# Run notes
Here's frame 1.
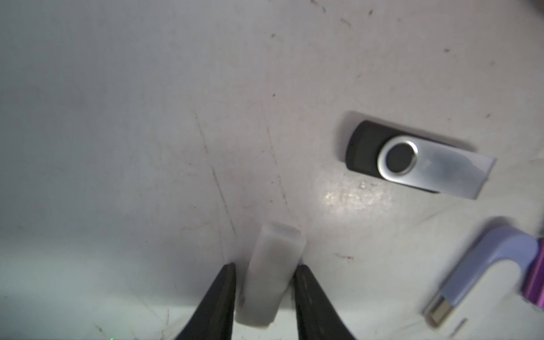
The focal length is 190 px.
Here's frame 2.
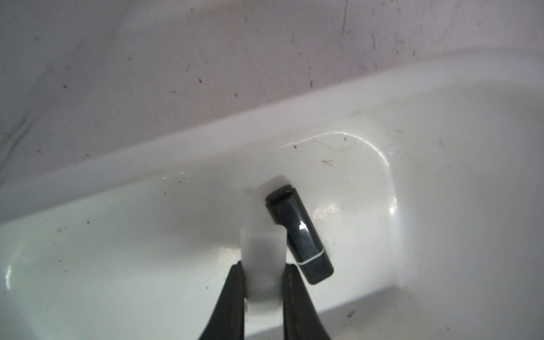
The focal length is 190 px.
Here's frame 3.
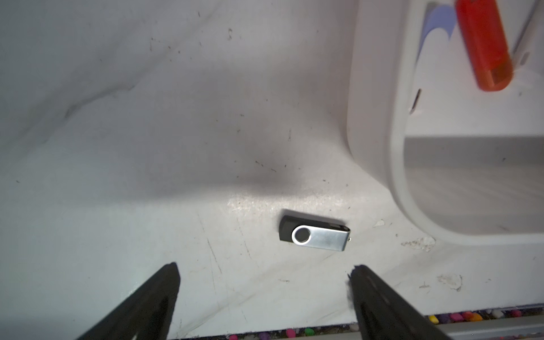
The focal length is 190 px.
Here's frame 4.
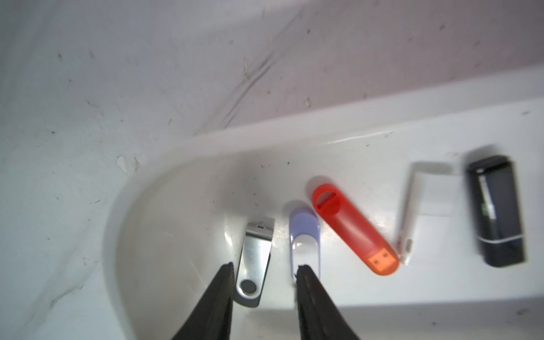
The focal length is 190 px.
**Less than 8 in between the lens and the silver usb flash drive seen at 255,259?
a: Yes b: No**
a

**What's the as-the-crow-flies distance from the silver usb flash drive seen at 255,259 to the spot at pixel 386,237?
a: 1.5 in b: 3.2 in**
b

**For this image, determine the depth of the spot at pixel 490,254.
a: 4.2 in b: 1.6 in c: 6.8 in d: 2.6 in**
a

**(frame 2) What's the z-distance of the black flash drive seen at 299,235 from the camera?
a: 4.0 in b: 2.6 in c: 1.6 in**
a

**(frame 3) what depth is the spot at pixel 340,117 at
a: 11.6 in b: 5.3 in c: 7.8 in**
b

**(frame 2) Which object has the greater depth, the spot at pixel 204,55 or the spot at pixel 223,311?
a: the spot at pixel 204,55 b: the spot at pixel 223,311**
a

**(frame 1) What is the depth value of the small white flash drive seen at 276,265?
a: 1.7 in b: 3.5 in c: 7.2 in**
b

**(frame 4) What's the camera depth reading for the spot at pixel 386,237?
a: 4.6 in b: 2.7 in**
a

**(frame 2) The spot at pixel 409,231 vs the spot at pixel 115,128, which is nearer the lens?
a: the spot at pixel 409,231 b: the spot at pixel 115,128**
b

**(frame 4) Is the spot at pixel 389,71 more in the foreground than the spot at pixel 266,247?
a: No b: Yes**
b

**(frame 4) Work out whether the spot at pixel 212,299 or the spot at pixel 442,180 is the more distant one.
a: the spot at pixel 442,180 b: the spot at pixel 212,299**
a

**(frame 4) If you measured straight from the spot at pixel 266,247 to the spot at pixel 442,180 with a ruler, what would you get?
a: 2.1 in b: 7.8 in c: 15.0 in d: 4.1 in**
d

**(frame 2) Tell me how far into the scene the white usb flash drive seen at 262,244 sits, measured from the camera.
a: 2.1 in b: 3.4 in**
b

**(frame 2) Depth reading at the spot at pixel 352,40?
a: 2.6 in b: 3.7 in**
b

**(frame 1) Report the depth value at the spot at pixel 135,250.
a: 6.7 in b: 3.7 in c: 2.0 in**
b

